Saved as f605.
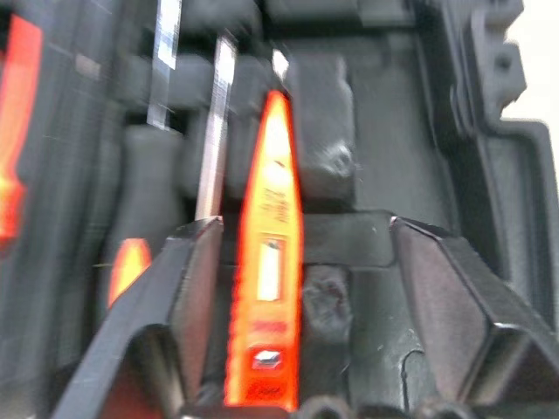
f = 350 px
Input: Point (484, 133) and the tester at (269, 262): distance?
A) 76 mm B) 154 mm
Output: A) 76 mm
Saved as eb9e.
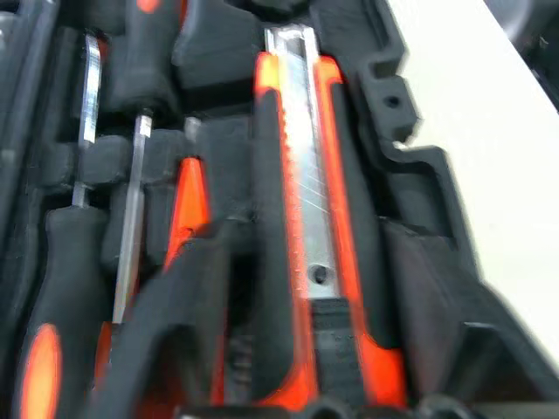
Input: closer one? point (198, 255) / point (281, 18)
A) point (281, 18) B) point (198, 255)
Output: B) point (198, 255)
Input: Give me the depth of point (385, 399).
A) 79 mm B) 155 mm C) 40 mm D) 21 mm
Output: A) 79 mm
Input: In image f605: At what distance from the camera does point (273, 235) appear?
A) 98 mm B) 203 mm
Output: A) 98 mm
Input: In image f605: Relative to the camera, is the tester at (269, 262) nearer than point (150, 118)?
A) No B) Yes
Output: B) Yes
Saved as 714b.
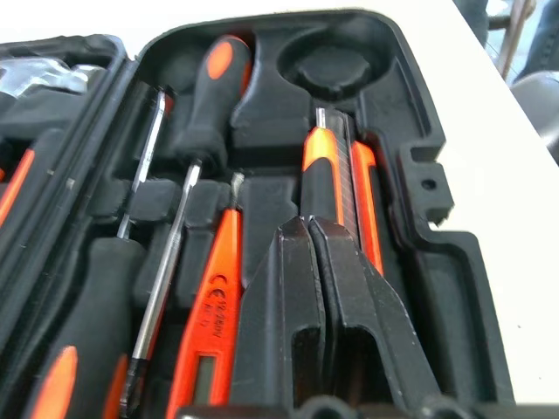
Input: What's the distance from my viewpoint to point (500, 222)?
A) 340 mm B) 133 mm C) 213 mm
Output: B) 133 mm
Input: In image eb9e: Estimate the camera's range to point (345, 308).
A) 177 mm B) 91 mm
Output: B) 91 mm
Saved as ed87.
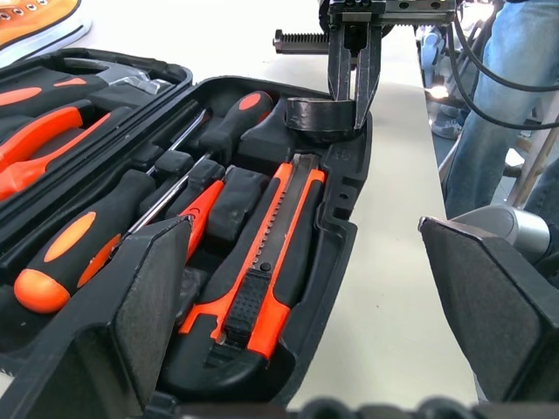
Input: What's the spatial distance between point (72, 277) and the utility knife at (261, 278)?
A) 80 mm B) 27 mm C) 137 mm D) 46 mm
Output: A) 80 mm
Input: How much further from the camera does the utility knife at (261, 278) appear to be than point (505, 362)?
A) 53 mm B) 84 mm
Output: B) 84 mm
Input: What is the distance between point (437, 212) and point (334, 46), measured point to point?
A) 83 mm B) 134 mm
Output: B) 134 mm
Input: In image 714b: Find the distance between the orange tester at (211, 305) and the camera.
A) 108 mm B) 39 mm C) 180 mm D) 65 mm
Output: A) 108 mm
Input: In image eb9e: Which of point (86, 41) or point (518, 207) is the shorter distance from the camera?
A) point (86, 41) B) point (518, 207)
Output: B) point (518, 207)
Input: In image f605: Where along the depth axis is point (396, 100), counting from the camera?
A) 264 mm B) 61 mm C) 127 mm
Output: C) 127 mm
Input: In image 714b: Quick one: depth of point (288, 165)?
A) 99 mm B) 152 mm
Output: B) 152 mm
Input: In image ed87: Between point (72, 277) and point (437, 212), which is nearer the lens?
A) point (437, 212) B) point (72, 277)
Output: B) point (72, 277)
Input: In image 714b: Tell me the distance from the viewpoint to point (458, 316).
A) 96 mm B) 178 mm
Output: A) 96 mm
